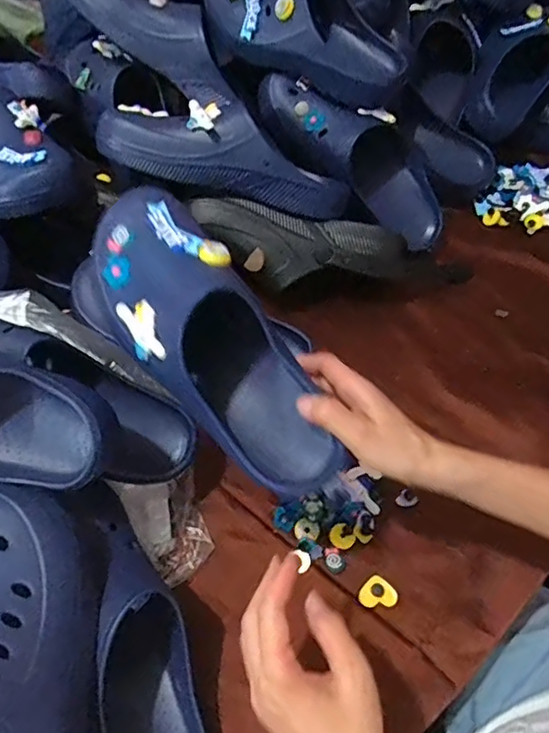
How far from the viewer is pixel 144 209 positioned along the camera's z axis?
44.9 cm

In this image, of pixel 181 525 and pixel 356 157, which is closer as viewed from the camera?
pixel 181 525

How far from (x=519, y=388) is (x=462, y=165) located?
1.224 feet

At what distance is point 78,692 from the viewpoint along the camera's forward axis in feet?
1.164

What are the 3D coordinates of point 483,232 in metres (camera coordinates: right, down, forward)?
(0.298, -0.191, 0.778)

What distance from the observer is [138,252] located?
44.0cm

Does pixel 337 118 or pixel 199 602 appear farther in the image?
pixel 337 118

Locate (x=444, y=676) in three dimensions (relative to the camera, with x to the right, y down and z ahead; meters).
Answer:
(0.149, 0.270, 0.470)

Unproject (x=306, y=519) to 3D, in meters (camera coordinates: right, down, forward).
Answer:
(0.032, 0.151, 0.536)

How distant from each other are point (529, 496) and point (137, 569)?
1.009 feet

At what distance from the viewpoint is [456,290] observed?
707 mm

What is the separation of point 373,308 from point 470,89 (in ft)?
1.518

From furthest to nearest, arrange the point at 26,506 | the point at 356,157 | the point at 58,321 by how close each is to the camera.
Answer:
the point at 356,157, the point at 58,321, the point at 26,506

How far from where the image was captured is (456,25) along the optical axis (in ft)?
2.692

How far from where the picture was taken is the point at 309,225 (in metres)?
0.657

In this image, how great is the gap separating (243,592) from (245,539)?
0.164ft

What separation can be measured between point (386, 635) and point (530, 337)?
1.288 feet

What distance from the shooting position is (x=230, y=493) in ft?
1.864

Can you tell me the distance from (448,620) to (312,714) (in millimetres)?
229

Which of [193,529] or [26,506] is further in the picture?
[193,529]

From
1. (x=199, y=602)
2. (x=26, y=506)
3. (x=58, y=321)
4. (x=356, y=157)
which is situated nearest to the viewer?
(x=26, y=506)

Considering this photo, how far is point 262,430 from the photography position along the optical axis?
43.8 cm

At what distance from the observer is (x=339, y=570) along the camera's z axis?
512mm
